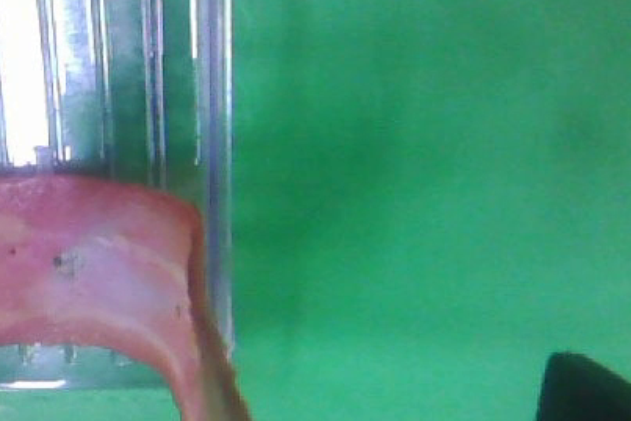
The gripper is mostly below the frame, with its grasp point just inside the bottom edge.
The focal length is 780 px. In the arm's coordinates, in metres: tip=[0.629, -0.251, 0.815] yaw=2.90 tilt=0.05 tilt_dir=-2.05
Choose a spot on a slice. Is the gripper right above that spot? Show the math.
Slice: pixel (79, 260)
Going straight down, the gripper lands at: (236, 253)
Error right in the image: about -0.035 m
Error up in the image: about 0.002 m
Image right, in the arm's axes = (cos(yaw), sin(yaw)) = (cos(2.90), sin(2.90)) = (-0.971, 0.239)
Image up, in the arm's axes = (-sin(yaw), cos(yaw)) = (-0.239, -0.971)
Move = error right * image right + error up * image up = -0.035 * (-0.971, 0.239) + 0.002 * (-0.239, -0.971) = (0.034, -0.010) m
Goal = tip + move = (0.629, -0.251) + (0.034, -0.010) = (0.663, -0.261) m
Length of the move = sqrt(0.034^2 + (-0.010)^2) = 0.035 m
Lined up (within 0.02 m)? 0.035 >= 0.02, so no
